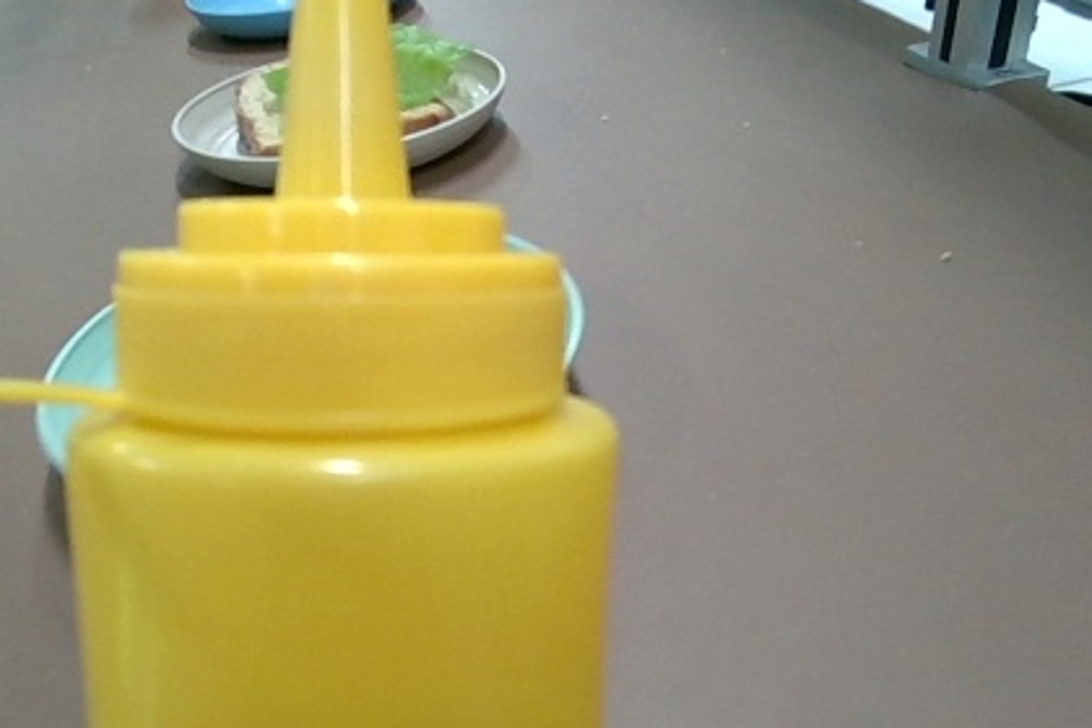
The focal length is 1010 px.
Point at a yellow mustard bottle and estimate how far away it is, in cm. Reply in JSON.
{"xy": [344, 492], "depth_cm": 7.6}
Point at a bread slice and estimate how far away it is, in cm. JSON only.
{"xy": [258, 107], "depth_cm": 58.9}
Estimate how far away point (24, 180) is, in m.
0.61
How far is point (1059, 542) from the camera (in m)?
0.28
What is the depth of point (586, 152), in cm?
54.3
